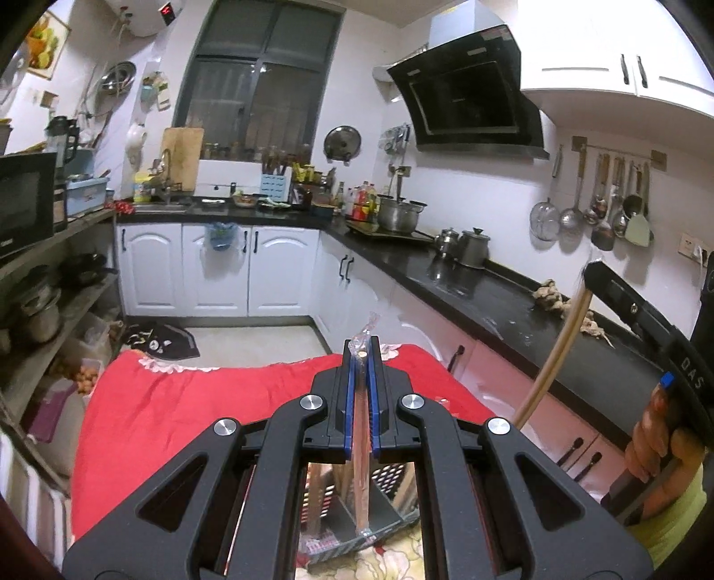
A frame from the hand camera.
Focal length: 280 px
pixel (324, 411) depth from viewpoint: 3 in
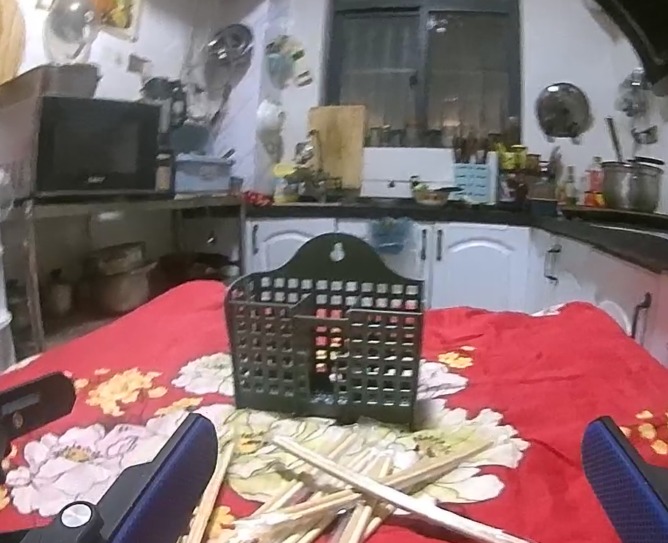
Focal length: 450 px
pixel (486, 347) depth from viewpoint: 22 in
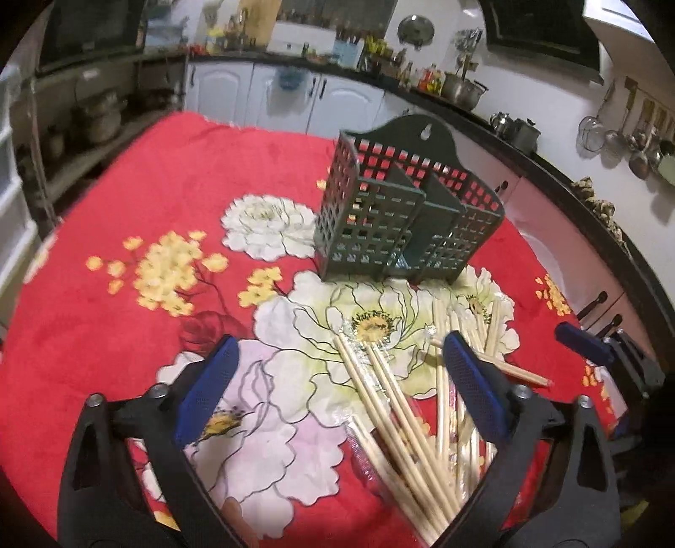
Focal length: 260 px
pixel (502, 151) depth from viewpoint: 22 in
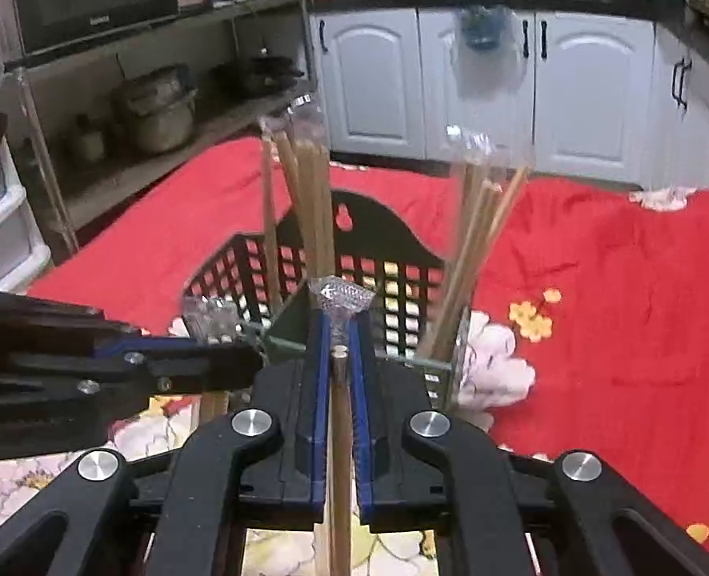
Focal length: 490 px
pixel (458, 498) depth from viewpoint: 3 in
